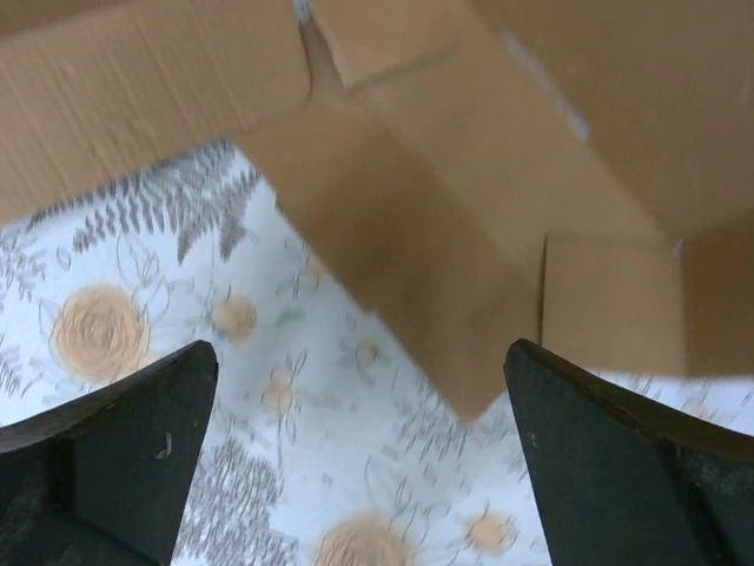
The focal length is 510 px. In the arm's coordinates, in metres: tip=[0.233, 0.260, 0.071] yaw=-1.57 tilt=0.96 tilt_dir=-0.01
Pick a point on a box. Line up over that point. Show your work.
Box: pixel (557, 168)
Going straight down, the gripper lands at: (360, 345)
Gap right in the image ≈ 0.086 m
Gap up in the image ≈ 0.076 m
Image right, in the arm's axes = (cos(yaw), sin(yaw)) = (cos(-1.57), sin(-1.57)) = (0.001, -1.000)
Image up, in the arm's axes = (-sin(yaw), cos(yaw)) = (1.000, 0.001)
Move = gap right × image right + gap up × image up = 0.086 × (0.001, -1.000) + 0.076 × (1.000, 0.001) = (0.076, -0.086) m
New position = tip + move = (0.233, 0.260) + (0.076, -0.086) = (0.309, 0.174) m
Distance to move = √(0.076² + (-0.086)²) = 0.115 m
Lined up before moving (within 0.02 m)? 0.115 ≥ 0.02, so no
